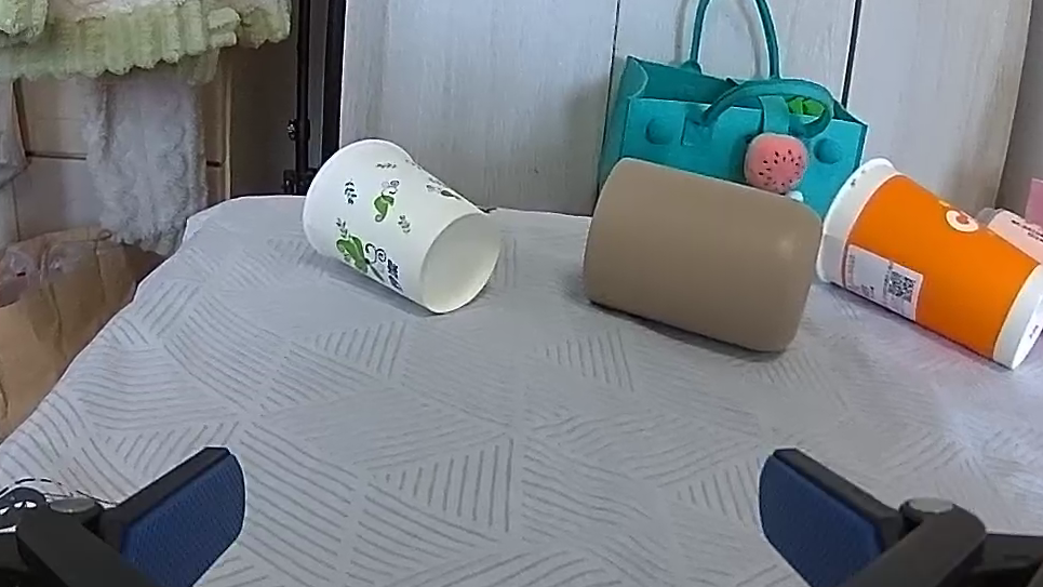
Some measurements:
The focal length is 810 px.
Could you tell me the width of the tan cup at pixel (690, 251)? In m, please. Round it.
about 0.07 metres
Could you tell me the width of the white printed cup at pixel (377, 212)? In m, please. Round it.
about 0.06 metres
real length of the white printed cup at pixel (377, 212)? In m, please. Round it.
about 0.10 metres
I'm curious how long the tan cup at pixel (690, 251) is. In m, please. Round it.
about 0.11 metres
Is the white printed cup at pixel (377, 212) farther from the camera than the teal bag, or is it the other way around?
the teal bag
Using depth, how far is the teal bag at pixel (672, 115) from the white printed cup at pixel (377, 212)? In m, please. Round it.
about 0.55 metres
